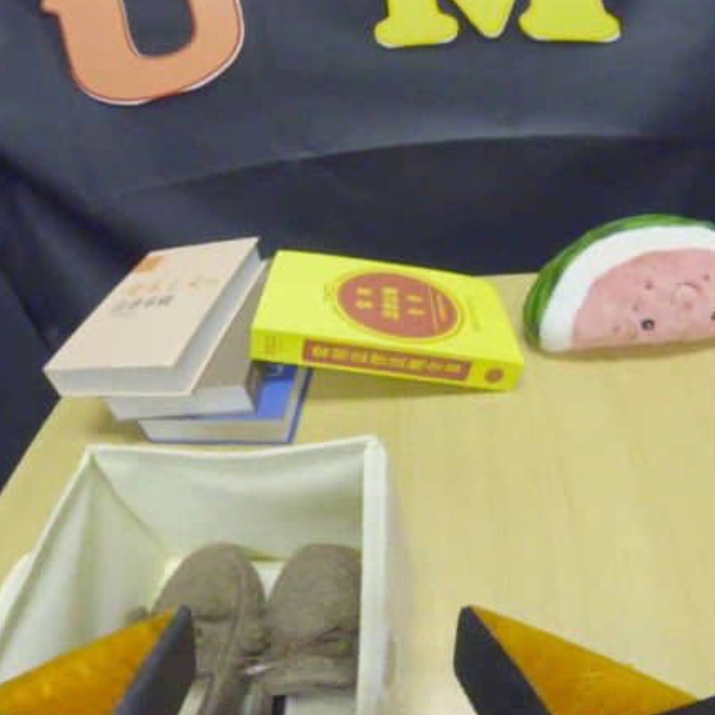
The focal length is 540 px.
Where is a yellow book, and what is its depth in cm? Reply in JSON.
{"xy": [388, 320], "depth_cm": 53.2}
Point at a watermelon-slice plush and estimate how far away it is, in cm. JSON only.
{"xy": [647, 283], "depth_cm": 47.3}
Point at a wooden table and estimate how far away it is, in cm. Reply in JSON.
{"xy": [692, 507], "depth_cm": 35.9}
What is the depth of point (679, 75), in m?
0.535
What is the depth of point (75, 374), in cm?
49.8
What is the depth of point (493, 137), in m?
0.667
